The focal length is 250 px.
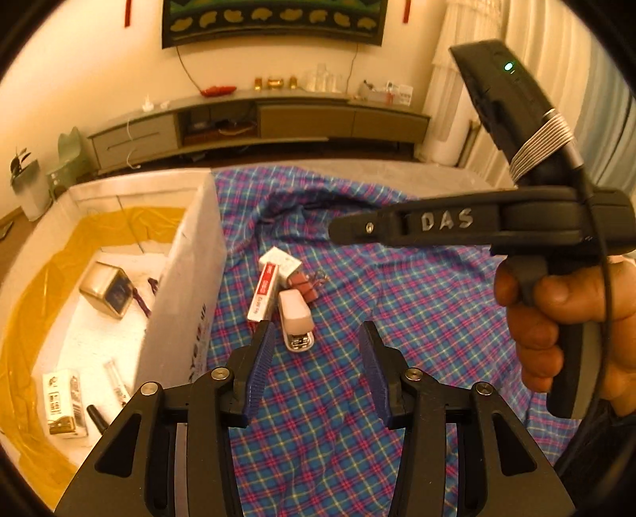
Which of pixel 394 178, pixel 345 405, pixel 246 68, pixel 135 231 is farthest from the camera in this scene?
pixel 246 68

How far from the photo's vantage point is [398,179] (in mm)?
484

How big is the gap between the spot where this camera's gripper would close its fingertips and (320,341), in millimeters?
109

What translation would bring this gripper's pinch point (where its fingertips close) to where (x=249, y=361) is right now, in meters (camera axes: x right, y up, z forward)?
(-0.025, -0.003, -0.044)

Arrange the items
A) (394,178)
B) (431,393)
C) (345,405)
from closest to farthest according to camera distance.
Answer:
(431,393) → (345,405) → (394,178)

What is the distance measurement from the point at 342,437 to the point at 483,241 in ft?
0.613

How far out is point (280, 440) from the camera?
165 millimetres

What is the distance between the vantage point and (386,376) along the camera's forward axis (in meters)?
0.078

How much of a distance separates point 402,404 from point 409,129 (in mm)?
1765

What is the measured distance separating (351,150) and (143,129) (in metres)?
1.360

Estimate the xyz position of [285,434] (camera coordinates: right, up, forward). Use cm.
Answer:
(-2.4, -14.5, 16.9)

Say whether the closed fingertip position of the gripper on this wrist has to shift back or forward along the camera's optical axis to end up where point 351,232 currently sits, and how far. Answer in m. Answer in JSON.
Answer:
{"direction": "forward", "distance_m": 0.024}

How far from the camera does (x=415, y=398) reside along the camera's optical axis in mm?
66

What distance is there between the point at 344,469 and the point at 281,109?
4.748ft

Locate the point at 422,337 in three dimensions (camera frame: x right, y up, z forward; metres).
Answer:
(0.117, -0.081, 0.238)

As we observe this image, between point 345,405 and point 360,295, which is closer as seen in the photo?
point 345,405

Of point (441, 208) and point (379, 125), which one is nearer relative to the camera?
point (441, 208)

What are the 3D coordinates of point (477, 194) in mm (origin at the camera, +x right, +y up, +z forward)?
(56, 23, 68)

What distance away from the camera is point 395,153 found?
1.652m

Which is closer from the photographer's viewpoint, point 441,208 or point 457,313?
point 441,208

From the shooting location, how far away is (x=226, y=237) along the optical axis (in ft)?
1.038

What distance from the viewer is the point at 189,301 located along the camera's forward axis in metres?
0.165

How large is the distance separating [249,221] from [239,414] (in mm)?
259

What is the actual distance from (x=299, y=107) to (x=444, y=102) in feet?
3.360

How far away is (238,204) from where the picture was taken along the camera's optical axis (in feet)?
1.095

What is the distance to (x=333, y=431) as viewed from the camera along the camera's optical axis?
0.564 ft

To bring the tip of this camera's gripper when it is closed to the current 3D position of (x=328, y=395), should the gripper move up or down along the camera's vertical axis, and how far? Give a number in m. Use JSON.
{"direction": "down", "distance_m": 0.083}
